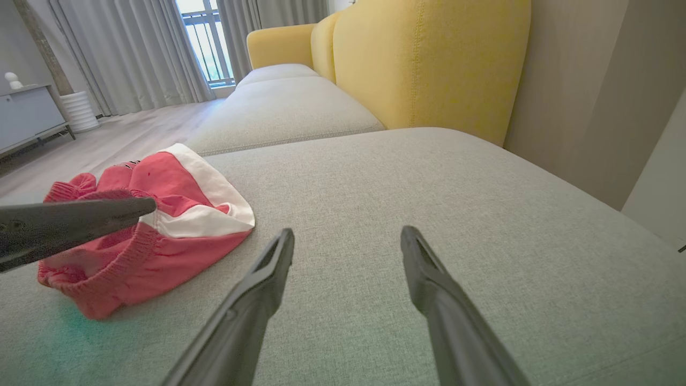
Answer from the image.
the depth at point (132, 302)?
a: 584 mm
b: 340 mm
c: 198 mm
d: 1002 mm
c: 198 mm
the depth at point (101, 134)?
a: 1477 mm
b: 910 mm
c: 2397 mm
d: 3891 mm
c: 2397 mm
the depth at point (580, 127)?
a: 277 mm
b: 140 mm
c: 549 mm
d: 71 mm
c: 549 mm
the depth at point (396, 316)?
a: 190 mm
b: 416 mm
a: 190 mm
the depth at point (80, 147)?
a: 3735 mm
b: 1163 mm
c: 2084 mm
c: 2084 mm
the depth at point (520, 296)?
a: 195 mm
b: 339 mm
a: 195 mm
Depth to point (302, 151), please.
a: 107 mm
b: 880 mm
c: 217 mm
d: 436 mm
d: 436 mm
